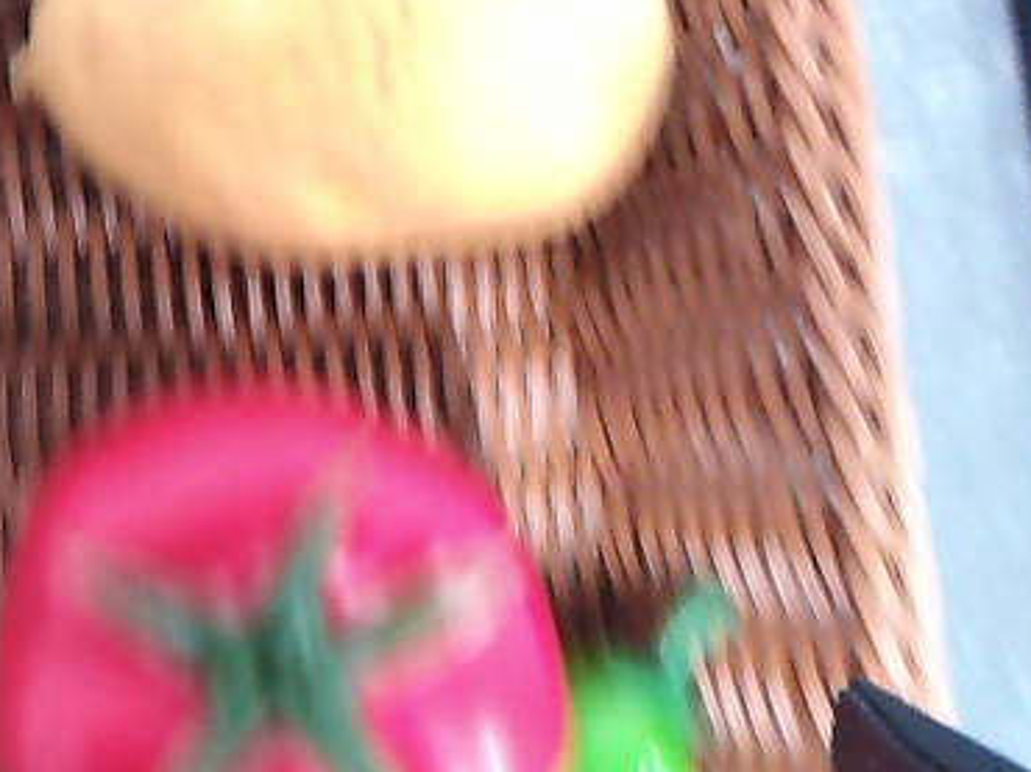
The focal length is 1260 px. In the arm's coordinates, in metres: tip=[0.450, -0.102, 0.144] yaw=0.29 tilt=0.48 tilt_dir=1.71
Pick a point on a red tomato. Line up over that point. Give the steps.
Red tomato: pixel (280, 684)
Spot straight below the gripper: (359, 690)
Error right in the picture ≈ -0.010 m
Error up in the picture ≈ 0.001 m
Picture right, in the arm's axes = (cos(yaw), sin(yaw)) = (cos(0.29), sin(0.29)) = (0.958, 0.286)
Picture up, in the arm's axes = (-sin(yaw), cos(yaw)) = (-0.286, 0.958)
Move = error right × picture right + error up × picture up = -0.010 × (0.958, 0.286) + 0.001 × (-0.286, 0.958) = (-0.010, -0.002) m
New position = tip + move = (0.450, -0.102) + (-0.010, -0.002) = (0.440, -0.104) m
Distance to move = √((-0.010)² + (-0.002)²) = 0.010 m
Lined up before the move (within 0.02 m)? 0.010 < 0.02, so yes
